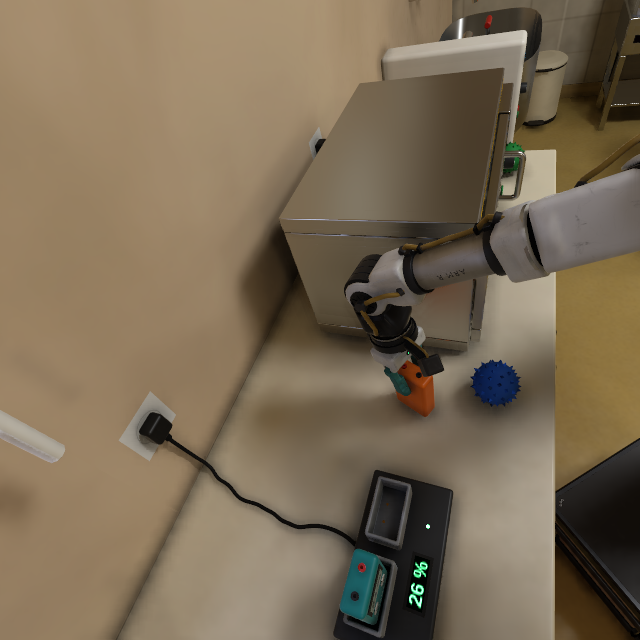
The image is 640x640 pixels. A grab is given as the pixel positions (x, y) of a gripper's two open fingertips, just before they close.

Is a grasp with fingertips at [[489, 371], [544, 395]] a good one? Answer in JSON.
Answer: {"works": false, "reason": "finger_hits_object"}

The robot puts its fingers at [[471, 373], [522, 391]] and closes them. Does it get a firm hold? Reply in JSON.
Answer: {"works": true}

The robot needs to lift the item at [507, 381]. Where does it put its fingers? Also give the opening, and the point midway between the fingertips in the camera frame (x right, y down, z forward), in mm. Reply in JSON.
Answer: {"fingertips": [[466, 376], [526, 389]], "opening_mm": 89, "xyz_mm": [285, 102, 651]}

